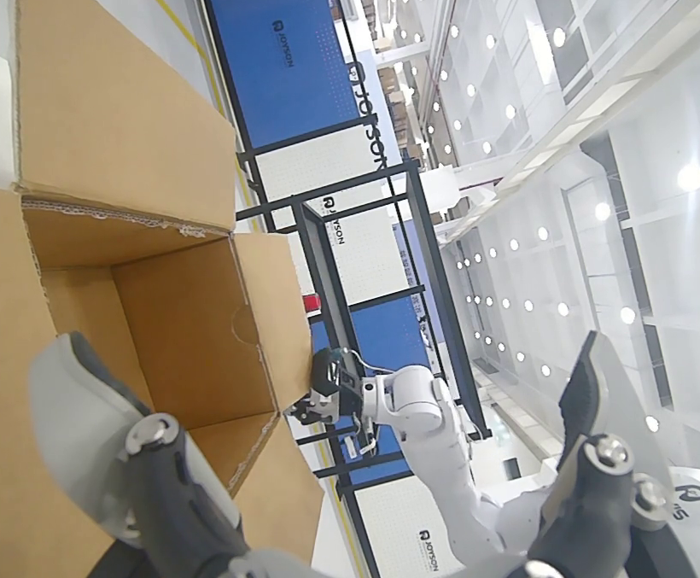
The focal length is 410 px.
(1) Work out how far the spot at pixel (558, 300) is from the camera's viewpoint.
Solution: 612.3 centimeters
(2) I wonder if the spot at pixel (432, 548) is further away from the camera than the spot at pixel (17, 75). Answer yes or no.
Solution: yes
(3) Quick check: how far is the spot at pixel (558, 300) from the spot at pixel (151, 175)?
Solution: 673.9 centimeters
(4) Estimate how far from the lens the spot at pixel (631, 13) is.
Solution: 409.7 centimeters
(5) Now find how far the spot at pixel (313, 417) is from the spot at pixel (631, 13).
Solution: 555.6 centimeters
